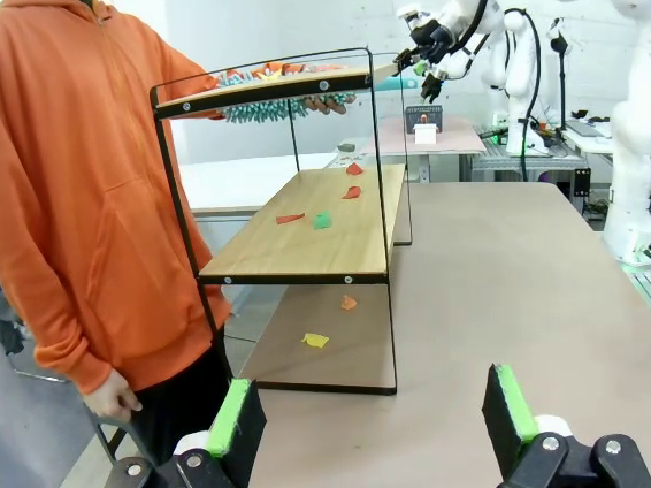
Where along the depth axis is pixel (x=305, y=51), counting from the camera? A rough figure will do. 3.4 m
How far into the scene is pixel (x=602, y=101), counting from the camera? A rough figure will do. 3.0 m
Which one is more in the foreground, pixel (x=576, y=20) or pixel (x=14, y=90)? pixel (x=14, y=90)
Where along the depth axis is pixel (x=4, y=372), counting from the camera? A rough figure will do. 1.3 m
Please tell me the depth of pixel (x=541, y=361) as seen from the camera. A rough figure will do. 0.5 m
